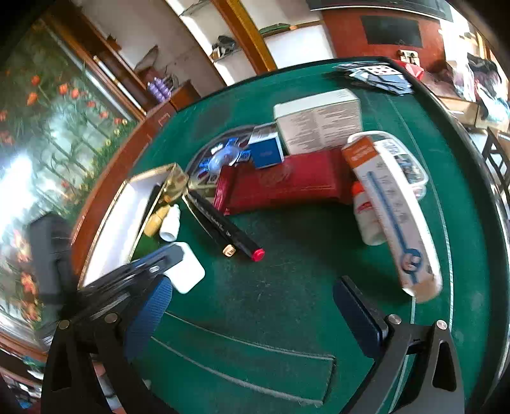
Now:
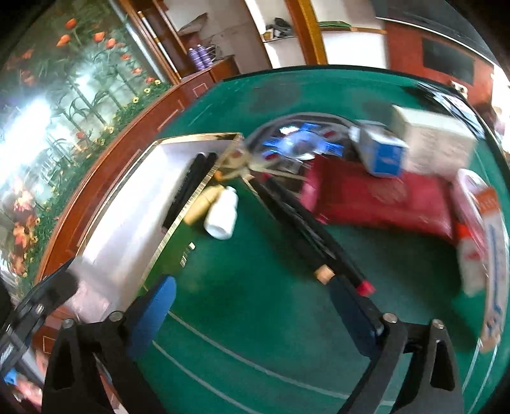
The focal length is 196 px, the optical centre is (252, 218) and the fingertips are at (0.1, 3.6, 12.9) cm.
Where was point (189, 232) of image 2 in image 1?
[152, 242]
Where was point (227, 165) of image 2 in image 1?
[173, 189]
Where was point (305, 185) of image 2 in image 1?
[217, 190]
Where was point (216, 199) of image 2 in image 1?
[165, 215]
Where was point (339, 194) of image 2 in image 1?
[235, 190]
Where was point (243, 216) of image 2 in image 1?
[184, 223]
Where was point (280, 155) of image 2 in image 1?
[208, 171]
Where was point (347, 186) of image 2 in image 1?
[241, 182]
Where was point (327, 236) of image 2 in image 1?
[227, 223]
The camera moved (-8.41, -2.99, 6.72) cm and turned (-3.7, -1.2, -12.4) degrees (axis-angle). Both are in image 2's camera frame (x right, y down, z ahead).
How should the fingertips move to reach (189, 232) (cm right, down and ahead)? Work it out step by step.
Match in image 1: (152, 242)
Lens distortion: too large to triangulate
Depth ≈ 20.9 cm
Right of the camera ≈ -7.0 cm
Down from the camera ≈ 1.5 cm
From the fingertips = (right, down, depth) - fingertips = (-7.0, 1.5, 20.9) - (0.1, 3.6, 12.9) = (-7.1, -2.1, 8.0) cm
Between the fingers? no
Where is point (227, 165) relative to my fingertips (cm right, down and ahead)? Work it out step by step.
Match in image 1: (173, 189)
Lens distortion: too large to triangulate
Depth ≈ 24.4 cm
Right of the camera ≈ -3.2 cm
Down from the camera ≈ -6.8 cm
From the fingertips = (right, down, depth) - fingertips = (-3.2, -6.8, 24.4) - (0.1, 3.6, 12.9) = (-3.3, -10.4, 11.5) cm
Between the fingers? no
